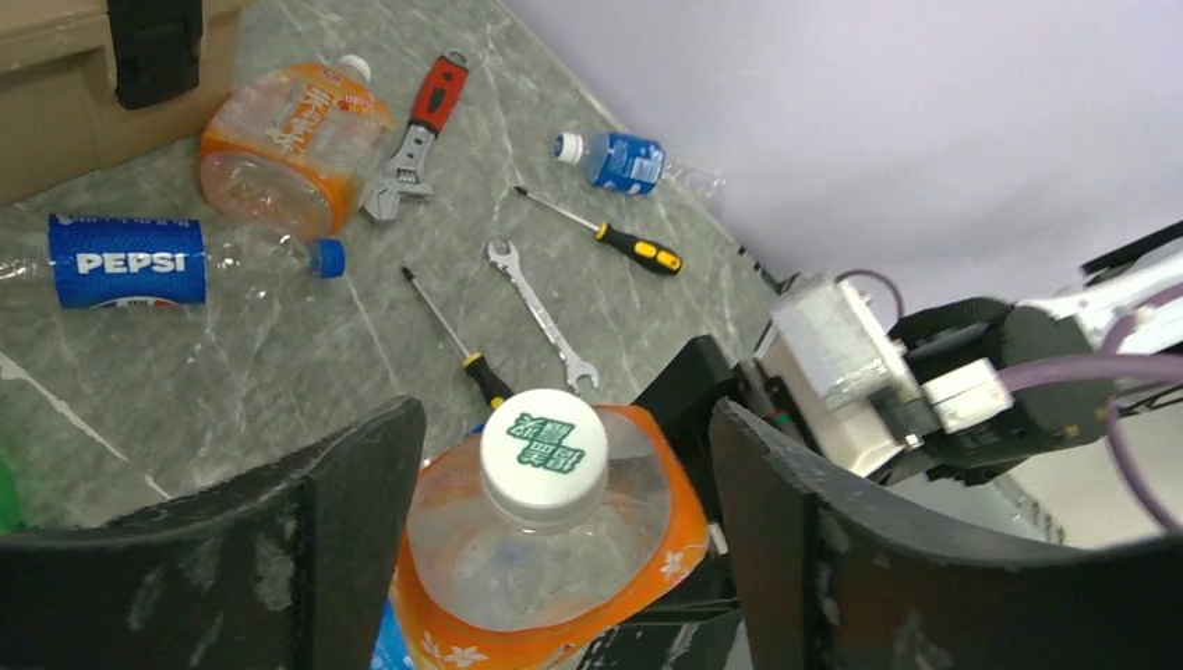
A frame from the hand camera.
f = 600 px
Q1. Suppose the image is mirrored so that its top and bottom trade places. Is the tan toolbox located at [116, 66] then on the left or right side?
A1. left

Q2. If a grasp were aimed at the exact centre of this view, on which side of the gripper would the tan toolbox located at [116, 66] be, right or left?
A2. left

Q3. Could the gripper sweep through the whole left half of the photo and hit the blue cap located at [327, 264]?
A3. yes

